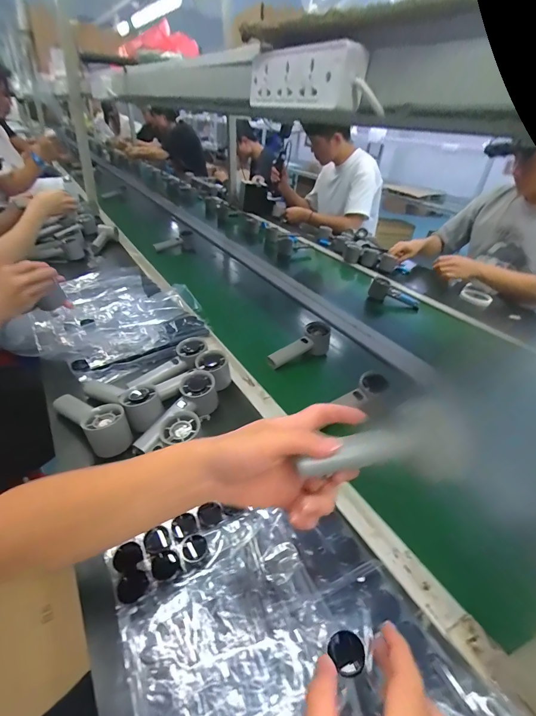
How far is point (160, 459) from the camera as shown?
31.2 centimetres

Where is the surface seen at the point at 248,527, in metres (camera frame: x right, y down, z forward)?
(-0.023, 0.201, 0.410)

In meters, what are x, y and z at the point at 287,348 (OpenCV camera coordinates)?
(0.043, -0.021, 0.734)

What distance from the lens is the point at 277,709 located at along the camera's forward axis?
291mm

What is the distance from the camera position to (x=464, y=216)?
1.454m

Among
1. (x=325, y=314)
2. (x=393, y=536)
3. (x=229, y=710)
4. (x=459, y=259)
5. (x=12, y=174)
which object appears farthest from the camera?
(x=12, y=174)

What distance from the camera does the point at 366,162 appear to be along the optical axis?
167.2 cm

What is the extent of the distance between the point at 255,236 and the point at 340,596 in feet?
4.906

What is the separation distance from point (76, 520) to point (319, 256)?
1491mm

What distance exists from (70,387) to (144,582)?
1.243 ft

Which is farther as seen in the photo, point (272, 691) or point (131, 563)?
point (131, 563)

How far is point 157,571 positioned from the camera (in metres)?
0.366

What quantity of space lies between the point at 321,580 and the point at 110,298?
0.785 m

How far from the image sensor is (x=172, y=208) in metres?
2.098

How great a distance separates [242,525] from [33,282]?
0.522m

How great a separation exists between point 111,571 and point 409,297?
1.010 metres

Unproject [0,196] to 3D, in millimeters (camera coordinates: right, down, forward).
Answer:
(-1257, -758, 1621)

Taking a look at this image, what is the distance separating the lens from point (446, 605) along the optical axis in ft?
1.228

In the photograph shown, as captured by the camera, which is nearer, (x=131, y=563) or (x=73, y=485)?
(x=73, y=485)

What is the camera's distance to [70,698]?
0.466 m

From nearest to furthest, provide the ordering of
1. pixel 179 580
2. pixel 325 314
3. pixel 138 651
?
pixel 138 651, pixel 179 580, pixel 325 314

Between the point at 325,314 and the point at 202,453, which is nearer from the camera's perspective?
the point at 202,453

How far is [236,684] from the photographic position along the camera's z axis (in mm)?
304
